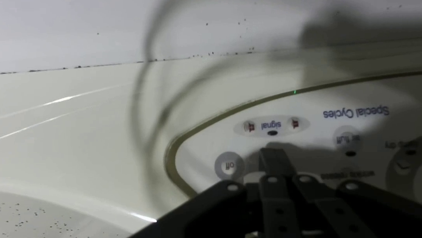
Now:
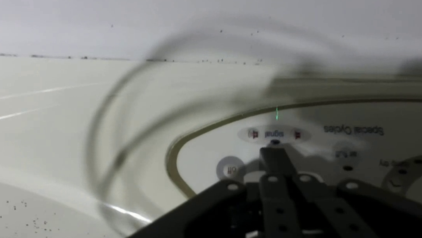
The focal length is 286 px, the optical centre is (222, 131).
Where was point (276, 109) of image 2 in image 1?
[274, 98]
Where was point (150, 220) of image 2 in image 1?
[154, 220]
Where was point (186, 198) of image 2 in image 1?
[187, 198]
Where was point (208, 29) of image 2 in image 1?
[193, 23]
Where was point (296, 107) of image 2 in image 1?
[294, 94]
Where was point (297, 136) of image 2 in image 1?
[295, 125]
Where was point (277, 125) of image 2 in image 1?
[274, 115]
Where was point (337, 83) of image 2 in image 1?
[336, 63]
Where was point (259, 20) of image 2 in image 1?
[245, 7]
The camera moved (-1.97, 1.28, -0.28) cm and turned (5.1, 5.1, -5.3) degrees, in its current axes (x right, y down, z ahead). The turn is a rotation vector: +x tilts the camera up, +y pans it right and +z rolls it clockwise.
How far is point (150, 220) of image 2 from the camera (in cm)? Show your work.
In image 1: (154, 220)
Lens distortion: small
Without the rotation = (154, 220) rotated by (-5.1, -5.1, 5.3) degrees = (114, 243)
Shift in x = 114 - 150 = -36 px
Pixels from centre = 114 - 222 = -108 px
Depth = (focal length * move right - pixels from centre * move ahead) / shift = (286 * (-1.97) - (-108) * (-0.28)) / (-36) = (-563.42 - 30.24) / (-36) = -593.66 / (-36) = 16.5 cm
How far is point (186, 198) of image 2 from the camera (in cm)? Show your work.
In image 1: (187, 198)
Lens distortion: small
Without the rotation = (187, 198) rotated by (-5.1, -5.1, 5.3) degrees = (152, 222)
Shift in x = 152 - 186 = -34 px
Pixels from centre = 152 - 222 = -70 px
Depth = (focal length * move right - pixels from centre * move ahead) / shift = (286 * (-1.97) - (-70) * (-0.28)) / (-34) = (-563.42 - 19.6) / (-34) = -583.02 / (-34) = 17.1 cm
